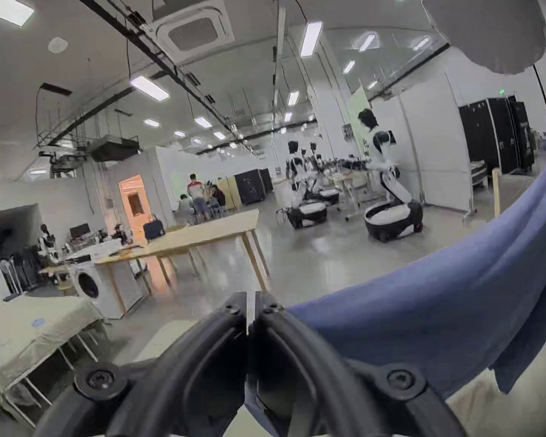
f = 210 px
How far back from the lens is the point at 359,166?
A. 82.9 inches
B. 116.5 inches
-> A
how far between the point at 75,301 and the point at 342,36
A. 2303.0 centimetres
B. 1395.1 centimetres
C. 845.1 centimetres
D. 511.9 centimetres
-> C
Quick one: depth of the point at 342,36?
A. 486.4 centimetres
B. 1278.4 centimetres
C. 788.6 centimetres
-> A
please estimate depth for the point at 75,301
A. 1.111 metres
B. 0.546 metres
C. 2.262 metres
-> A
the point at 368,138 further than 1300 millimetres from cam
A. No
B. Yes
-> B
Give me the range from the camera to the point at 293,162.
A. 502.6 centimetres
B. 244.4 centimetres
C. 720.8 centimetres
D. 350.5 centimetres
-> D
